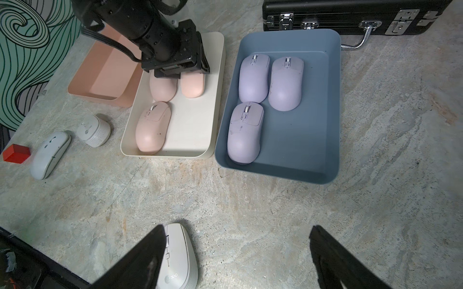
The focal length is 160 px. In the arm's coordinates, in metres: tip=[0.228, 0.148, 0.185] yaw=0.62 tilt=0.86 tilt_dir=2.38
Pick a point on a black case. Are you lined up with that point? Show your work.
Black case: at (407, 17)
Going straight down, the gripper lands at: (259, 221)
Offset right in the image ≈ 0.267 m
Offset up in the image ≈ 0.302 m
Image right, in the arm's axes = (cos(yaw), sin(yaw)) = (cos(0.62), sin(0.62)) = (0.814, 0.581)
Image up, in the arm's axes = (-sin(yaw), cos(yaw)) = (-0.581, 0.814)
Move = offset right * image right + offset up * image up = 0.267 * (0.814, 0.581) + 0.302 * (-0.581, 0.814) = (0.042, 0.401) m
Target = tip + move = (0.228, 0.148) + (0.042, 0.401) = (0.270, 0.549) m
Length of the move = sqrt(0.042^2 + 0.401^2) = 0.403 m
Lined up (within 0.02 m)? 0.403 >= 0.02, so no
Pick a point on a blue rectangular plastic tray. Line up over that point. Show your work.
Blue rectangular plastic tray: at (299, 135)
Going straight down, the gripper lands at: (259, 221)
Offset right in the image ≈ 0.078 m
Offset up in the image ≈ 0.132 m
Image right, in the arm's axes = (cos(yaw), sin(yaw)) = (cos(0.62), sin(0.62)) = (0.814, 0.581)
Image up, in the arm's axes = (-sin(yaw), cos(yaw)) = (-0.581, 0.814)
Move = offset right * image right + offset up * image up = 0.078 * (0.814, 0.581) + 0.132 * (-0.581, 0.814) = (-0.013, 0.153) m
Target = tip + move = (0.228, 0.148) + (-0.013, 0.153) = (0.215, 0.301) m
Length of the move = sqrt((-0.013)^2 + 0.153^2) = 0.154 m
Lined up before the move (within 0.02 m)? 0.154 >= 0.02, so no
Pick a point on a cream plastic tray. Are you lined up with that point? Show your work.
Cream plastic tray: at (192, 130)
Going straight down, the gripper lands at: (259, 221)
Offset right in the image ≈ -0.133 m
Offset up in the image ≈ 0.160 m
Image right, in the arm's axes = (cos(yaw), sin(yaw)) = (cos(0.62), sin(0.62)) = (0.814, 0.581)
Image up, in the arm's axes = (-sin(yaw), cos(yaw)) = (-0.581, 0.814)
Move = offset right * image right + offset up * image up = -0.133 * (0.814, 0.581) + 0.160 * (-0.581, 0.814) = (-0.201, 0.053) m
Target = tip + move = (0.228, 0.148) + (-0.201, 0.053) = (0.027, 0.201) m
Length of the move = sqrt((-0.201)^2 + 0.053^2) = 0.208 m
Lined up (within 0.02 m)? 0.208 >= 0.02, so no
